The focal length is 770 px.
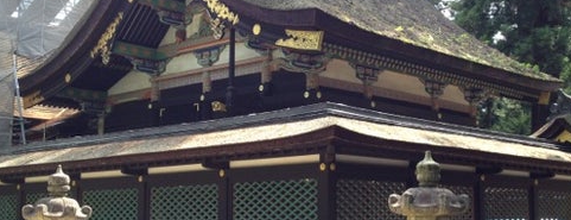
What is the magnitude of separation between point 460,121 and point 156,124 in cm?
745

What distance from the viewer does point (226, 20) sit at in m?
14.7

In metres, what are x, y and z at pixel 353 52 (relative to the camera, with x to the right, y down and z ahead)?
(1.29, -1.08, 14.61)

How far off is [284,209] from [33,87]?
33.6 feet

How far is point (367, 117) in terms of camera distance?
449 inches

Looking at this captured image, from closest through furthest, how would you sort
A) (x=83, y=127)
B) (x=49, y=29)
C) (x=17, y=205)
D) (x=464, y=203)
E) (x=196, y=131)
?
(x=464, y=203), (x=196, y=131), (x=17, y=205), (x=83, y=127), (x=49, y=29)

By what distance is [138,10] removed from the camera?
17.0 metres

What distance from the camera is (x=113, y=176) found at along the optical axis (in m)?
14.6

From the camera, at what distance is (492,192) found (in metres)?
13.7

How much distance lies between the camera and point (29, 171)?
14.9m

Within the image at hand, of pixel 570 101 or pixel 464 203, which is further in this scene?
pixel 570 101

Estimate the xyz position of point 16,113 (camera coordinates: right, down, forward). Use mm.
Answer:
(-8002, 107, 23504)

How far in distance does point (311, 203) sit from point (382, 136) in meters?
1.55

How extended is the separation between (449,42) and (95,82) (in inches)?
354

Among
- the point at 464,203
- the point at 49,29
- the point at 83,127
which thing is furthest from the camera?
the point at 49,29

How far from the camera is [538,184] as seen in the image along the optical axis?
583 inches

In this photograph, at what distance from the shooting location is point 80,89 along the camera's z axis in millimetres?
20033

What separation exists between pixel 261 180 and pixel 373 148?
2.06m

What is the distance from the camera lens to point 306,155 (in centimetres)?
1113

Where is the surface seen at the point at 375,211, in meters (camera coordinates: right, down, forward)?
(1.37, 1.54, 11.65)

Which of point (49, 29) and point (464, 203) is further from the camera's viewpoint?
point (49, 29)

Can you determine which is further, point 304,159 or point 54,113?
point 54,113

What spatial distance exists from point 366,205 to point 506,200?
3872 mm
